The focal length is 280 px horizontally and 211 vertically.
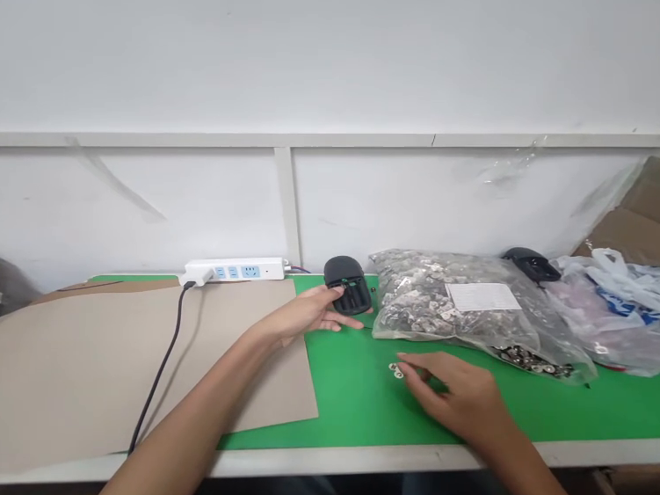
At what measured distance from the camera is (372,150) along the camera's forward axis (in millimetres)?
437

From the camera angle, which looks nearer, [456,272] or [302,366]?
[302,366]

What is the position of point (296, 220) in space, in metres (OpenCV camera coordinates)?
(-0.061, -0.064, 0.515)

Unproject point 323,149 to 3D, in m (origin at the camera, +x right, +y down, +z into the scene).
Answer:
(-0.009, -0.197, 0.438)

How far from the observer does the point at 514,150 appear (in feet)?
1.441

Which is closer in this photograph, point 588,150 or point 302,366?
point 302,366

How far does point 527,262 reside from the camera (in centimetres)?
52.7

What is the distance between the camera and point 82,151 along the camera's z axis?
17.09 inches

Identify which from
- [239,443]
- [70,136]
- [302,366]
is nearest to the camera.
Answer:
[239,443]

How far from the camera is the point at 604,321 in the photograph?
15.12 inches

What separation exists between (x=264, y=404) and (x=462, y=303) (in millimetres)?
325

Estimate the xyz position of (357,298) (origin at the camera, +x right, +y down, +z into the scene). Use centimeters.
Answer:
(4.0, 9.8, 39.0)

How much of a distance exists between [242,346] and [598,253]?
61.7cm

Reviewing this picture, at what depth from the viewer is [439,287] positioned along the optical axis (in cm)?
43.5

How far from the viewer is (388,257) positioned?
551 millimetres

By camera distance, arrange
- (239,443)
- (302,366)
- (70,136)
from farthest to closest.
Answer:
(70,136)
(302,366)
(239,443)

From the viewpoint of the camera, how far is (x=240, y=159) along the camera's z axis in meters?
0.437

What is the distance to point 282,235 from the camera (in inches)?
21.01

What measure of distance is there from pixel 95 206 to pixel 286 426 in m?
0.569

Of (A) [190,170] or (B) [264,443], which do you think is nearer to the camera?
(B) [264,443]

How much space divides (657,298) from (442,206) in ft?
1.215

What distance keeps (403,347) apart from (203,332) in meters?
0.318

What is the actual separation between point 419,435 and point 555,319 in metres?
0.309
